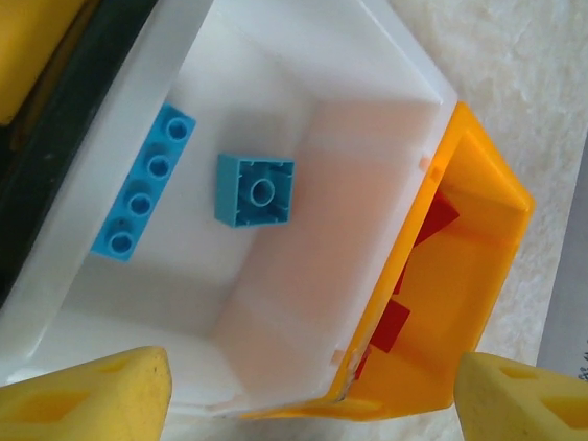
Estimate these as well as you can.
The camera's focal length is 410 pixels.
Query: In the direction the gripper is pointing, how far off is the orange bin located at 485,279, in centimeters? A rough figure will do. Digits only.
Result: 15
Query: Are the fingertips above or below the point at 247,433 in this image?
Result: above
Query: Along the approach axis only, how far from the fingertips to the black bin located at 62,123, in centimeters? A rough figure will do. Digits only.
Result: 2
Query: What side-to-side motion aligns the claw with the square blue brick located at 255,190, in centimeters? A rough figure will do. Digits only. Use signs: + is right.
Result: -3
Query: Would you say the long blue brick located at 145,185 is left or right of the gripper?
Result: left
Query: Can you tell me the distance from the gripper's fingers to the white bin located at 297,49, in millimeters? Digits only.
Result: 142
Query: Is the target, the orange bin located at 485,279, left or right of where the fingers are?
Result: right
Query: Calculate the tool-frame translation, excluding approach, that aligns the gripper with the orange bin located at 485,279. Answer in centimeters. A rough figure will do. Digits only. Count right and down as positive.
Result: [11, 7]
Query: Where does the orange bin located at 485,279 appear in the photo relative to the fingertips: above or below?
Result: above
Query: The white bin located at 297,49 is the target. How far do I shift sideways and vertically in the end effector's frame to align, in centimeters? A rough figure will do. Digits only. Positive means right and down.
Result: [-1, -6]
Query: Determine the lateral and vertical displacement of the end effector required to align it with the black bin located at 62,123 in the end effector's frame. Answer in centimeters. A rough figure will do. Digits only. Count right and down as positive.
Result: [-6, -5]
